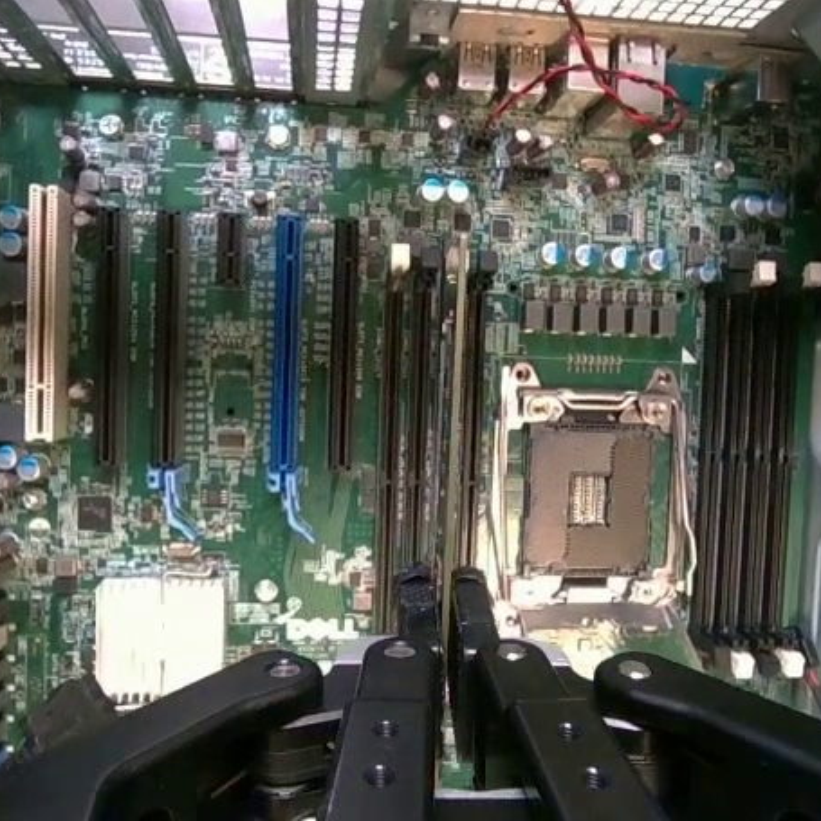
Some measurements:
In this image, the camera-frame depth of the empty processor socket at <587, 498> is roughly 27 centimetres.
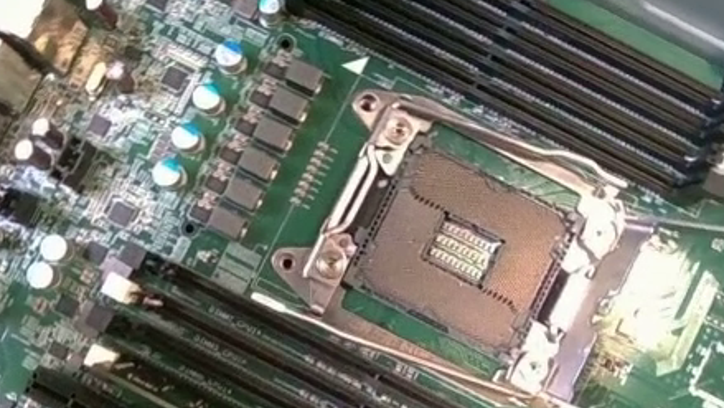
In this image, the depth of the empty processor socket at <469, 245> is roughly 20 centimetres.
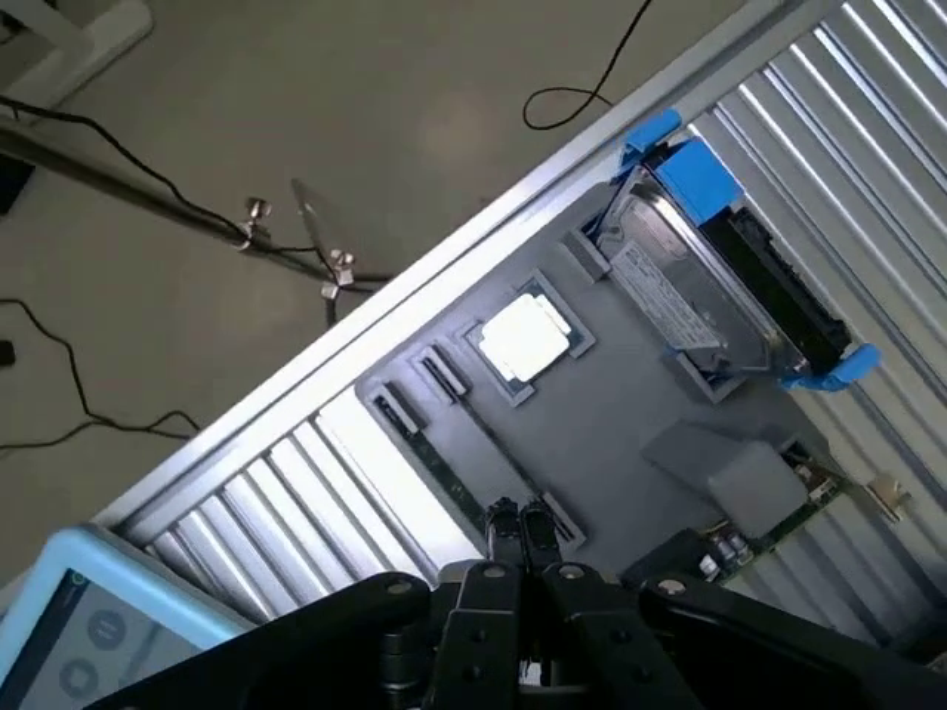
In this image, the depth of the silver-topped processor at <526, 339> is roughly 34 centimetres.
